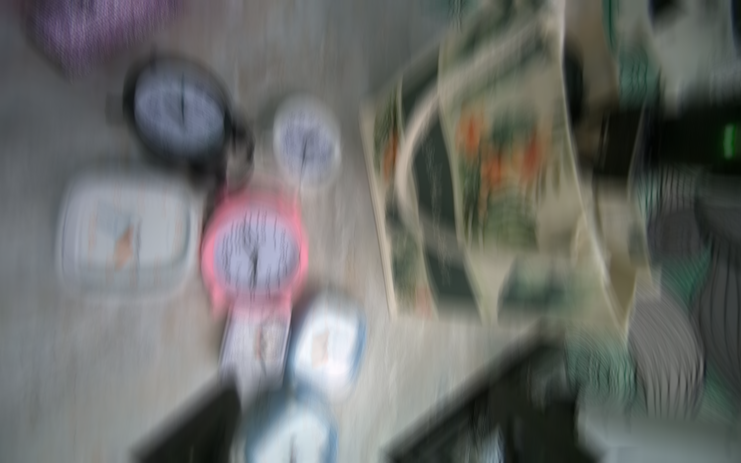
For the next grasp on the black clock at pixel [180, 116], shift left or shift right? left
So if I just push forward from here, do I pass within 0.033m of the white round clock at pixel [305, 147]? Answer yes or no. no
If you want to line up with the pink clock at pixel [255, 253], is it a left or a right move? left
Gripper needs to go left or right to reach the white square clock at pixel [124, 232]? left
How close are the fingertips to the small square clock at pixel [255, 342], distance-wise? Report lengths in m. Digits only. 0.218
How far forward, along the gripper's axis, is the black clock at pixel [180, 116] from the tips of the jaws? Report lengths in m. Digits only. 0.214
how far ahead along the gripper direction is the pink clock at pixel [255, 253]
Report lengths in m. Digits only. 0.175
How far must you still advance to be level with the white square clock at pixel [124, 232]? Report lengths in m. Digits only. 0.136
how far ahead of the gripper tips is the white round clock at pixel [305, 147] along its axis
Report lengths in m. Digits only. 0.269
